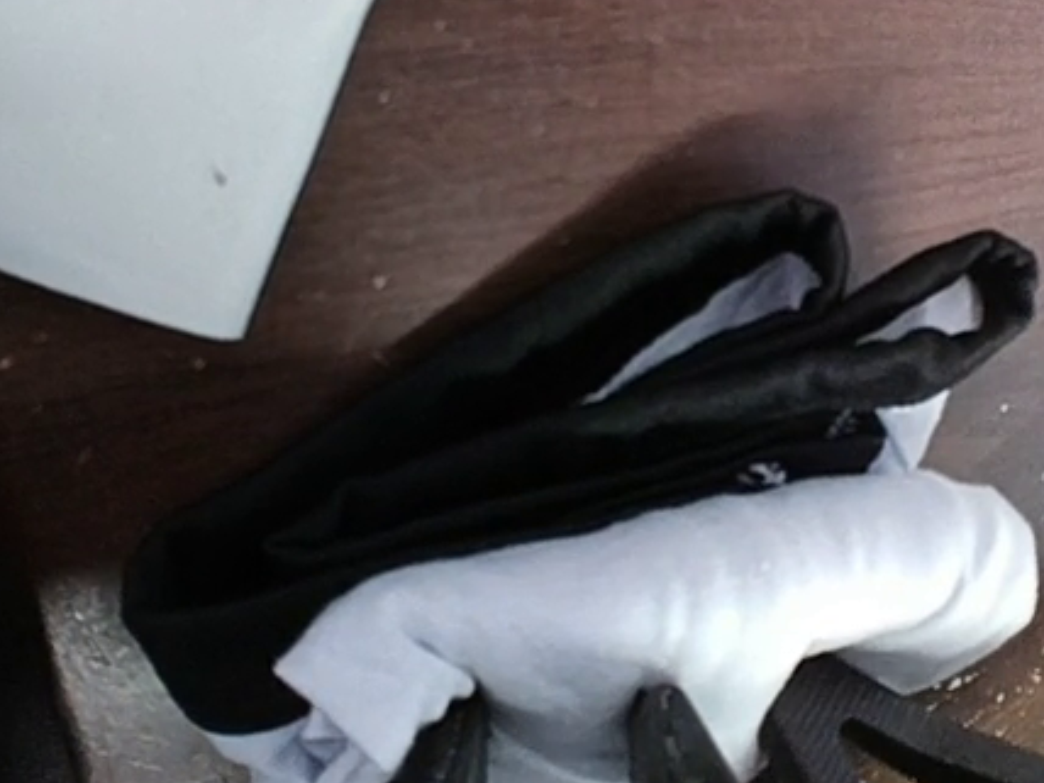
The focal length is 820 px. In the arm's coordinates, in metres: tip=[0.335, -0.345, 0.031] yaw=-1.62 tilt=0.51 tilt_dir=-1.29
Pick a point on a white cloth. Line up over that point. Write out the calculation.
White cloth: at (898, 569)
Spot straight below the gripper: (557, 722)
Offset right in the image ≈ 0.042 m
Offset up in the image ≈ 0.017 m
Image right, in the arm's axes = (cos(yaw), sin(yaw)) = (cos(-1.62), sin(-1.62)) = (-0.049, -0.999)
Image up, in the arm's axes = (-sin(yaw), cos(yaw)) = (0.999, -0.049)
Move = offset right × image right + offset up × image up = 0.042 × (-0.049, -0.999) + 0.017 × (0.999, -0.049) = (0.015, -0.043) m
Goal = tip + move = (0.335, -0.345) + (0.015, -0.043) = (0.350, -0.388) m
Distance to move = √(0.015² + (-0.043)²) = 0.046 m
Lined up already (within 0.02 m)? 0.046 ≥ 0.02, so no
